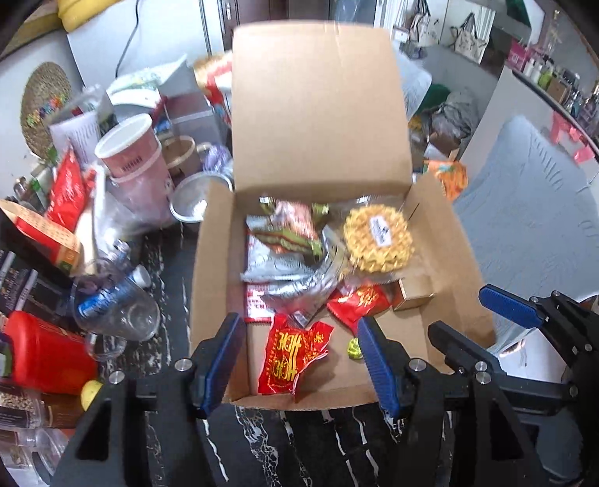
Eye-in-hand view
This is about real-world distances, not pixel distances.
The distance separating the point at 246,163 and the point at 448,273 is roughly 26.4 cm.
The depth at the point at 397,423 is 21.3 cm.
As far as I can tell, the point at 179,106 is 33.5 cm from the camera.
